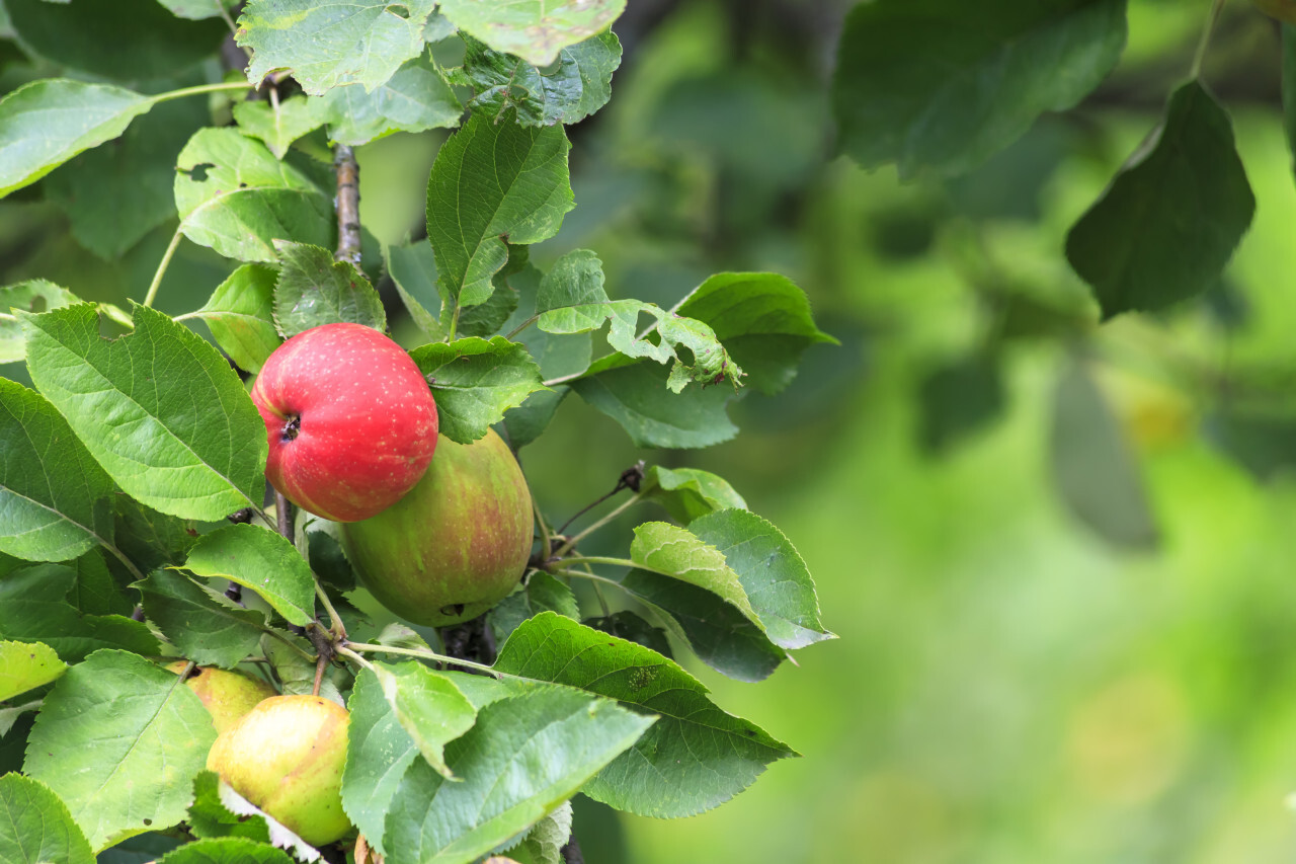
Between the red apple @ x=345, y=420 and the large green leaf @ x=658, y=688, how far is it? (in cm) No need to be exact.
Somewhere around 13 cm.
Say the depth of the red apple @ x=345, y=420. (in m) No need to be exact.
Roughly 0.46 m from the viewpoint.
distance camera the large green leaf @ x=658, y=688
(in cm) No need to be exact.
About 46 cm from the camera.
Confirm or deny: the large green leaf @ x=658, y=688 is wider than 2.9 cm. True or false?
true
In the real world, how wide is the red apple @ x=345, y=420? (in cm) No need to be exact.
Close to 6 cm.
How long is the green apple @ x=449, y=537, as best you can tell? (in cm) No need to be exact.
Looks like 7 cm.
